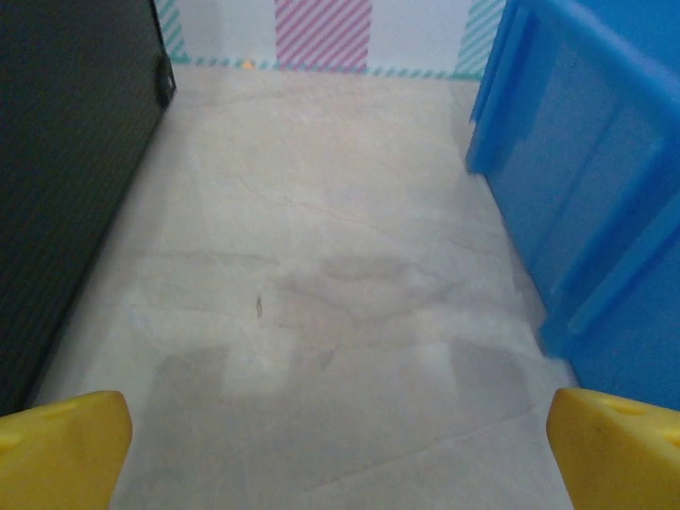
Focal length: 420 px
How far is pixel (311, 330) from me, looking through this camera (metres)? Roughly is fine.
Pixel (311, 330) sits about 0.19 metres away.
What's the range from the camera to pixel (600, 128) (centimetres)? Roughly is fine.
Somewhere near 16 centimetres.
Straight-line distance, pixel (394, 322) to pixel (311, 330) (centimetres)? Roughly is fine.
~4 centimetres
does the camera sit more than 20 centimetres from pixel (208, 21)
Yes
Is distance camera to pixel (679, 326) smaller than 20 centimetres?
Yes
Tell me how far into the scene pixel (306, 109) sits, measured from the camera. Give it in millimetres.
The depth is 329 millimetres.
